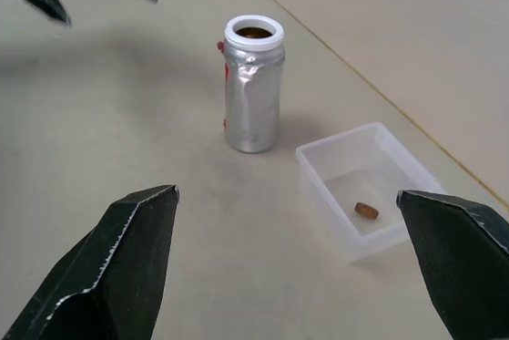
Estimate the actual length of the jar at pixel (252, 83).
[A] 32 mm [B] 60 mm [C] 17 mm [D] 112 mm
[D]
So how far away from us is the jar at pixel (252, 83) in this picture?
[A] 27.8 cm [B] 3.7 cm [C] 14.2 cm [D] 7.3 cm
[A]
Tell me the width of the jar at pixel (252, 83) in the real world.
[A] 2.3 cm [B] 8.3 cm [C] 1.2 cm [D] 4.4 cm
[D]
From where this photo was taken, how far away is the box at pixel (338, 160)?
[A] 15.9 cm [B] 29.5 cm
[B]
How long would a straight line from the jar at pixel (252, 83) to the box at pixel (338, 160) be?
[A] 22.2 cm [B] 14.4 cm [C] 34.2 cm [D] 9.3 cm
[D]
